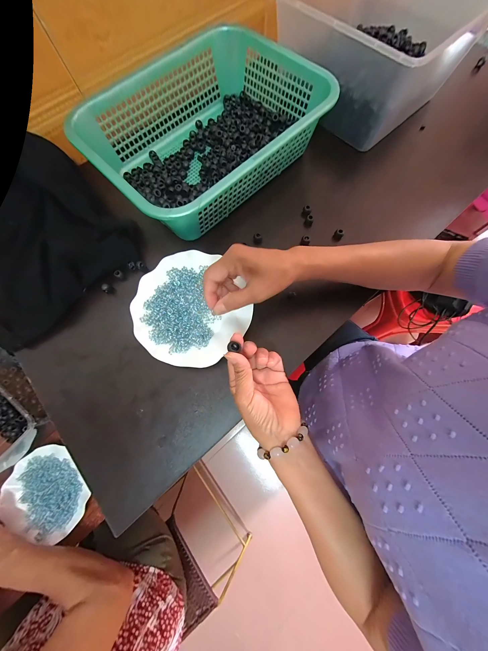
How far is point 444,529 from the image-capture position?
138 millimetres

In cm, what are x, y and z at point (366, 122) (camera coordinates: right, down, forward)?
(22.7, -37.4, 39.8)

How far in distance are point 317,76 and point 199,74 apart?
232 millimetres

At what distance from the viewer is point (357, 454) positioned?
0.670ft

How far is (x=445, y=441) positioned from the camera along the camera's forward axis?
0.527ft

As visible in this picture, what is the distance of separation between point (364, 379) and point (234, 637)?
1.207 m

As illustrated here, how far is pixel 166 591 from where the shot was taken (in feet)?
1.570

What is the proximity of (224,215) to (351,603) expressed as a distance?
21.43 inches

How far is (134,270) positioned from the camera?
1.248 feet

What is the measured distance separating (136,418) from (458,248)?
0.502 meters

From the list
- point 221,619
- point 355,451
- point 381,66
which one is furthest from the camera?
point 221,619

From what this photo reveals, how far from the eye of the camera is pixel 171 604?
1.546ft

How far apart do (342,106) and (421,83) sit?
11.6 centimetres

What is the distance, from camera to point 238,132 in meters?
0.429

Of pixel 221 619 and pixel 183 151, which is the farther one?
pixel 221 619

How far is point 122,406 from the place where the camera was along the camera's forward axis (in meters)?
0.323

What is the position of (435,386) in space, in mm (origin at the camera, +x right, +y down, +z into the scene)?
(160, 51, 180)

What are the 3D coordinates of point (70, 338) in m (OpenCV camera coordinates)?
(-0.276, 0.021, 0.342)

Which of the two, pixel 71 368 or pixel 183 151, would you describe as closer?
pixel 71 368

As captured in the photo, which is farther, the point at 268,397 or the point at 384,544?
the point at 268,397

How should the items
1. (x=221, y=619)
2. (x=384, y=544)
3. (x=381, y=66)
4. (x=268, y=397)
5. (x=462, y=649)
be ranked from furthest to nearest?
1. (x=221, y=619)
2. (x=381, y=66)
3. (x=268, y=397)
4. (x=384, y=544)
5. (x=462, y=649)

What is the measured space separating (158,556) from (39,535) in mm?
257

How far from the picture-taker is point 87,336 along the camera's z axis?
0.348m
